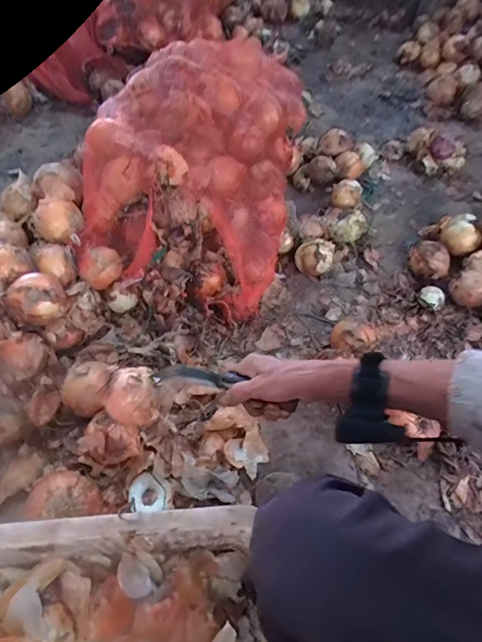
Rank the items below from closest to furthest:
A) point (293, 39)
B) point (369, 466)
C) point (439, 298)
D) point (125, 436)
point (125, 436) < point (369, 466) < point (439, 298) < point (293, 39)

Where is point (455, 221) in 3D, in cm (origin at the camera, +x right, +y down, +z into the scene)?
(53.5, -24.9, 102.6)

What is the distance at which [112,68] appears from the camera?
1322mm

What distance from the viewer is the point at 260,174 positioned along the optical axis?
875mm

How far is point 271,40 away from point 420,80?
2.209 feet

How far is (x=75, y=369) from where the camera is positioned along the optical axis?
0.707m

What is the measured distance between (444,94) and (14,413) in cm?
165.1

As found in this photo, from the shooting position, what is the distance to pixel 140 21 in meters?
1.294

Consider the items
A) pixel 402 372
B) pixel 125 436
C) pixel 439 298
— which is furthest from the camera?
pixel 439 298

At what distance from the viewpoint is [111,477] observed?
0.683 metres

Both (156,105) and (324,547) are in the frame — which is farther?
(156,105)

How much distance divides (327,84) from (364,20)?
63.0 centimetres

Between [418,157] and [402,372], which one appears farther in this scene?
[418,157]

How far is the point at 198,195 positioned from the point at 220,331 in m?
0.284

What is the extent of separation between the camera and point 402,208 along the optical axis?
1180 mm

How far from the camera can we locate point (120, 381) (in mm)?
515

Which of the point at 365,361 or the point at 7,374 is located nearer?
the point at 365,361

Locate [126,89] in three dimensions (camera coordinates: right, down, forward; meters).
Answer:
(-0.248, -0.502, 0.891)

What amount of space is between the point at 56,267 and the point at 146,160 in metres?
0.275

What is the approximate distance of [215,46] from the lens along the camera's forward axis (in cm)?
101.7

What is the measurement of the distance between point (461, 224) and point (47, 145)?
45.82 inches

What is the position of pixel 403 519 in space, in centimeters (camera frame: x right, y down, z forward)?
(12.0, 14.7, 30.5)

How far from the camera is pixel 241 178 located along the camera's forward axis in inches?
34.56
